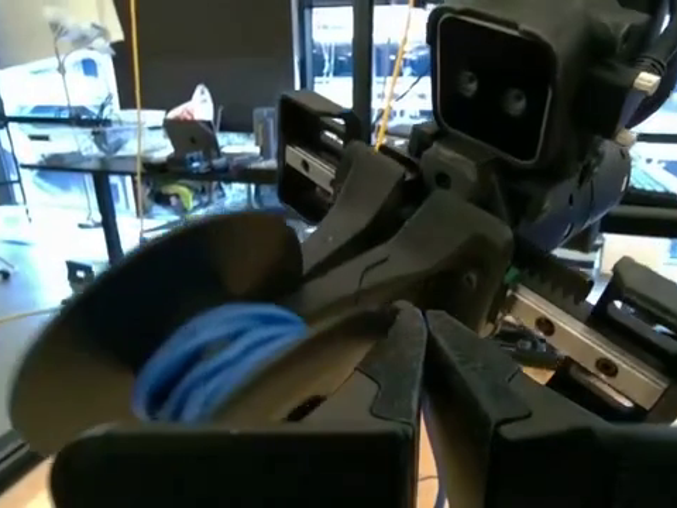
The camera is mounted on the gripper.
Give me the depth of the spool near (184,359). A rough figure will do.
10 cm

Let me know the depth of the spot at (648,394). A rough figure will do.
12 cm

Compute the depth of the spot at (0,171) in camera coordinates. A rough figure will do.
400 cm

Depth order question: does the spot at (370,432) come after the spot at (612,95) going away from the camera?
No

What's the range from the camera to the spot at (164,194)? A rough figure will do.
335 cm

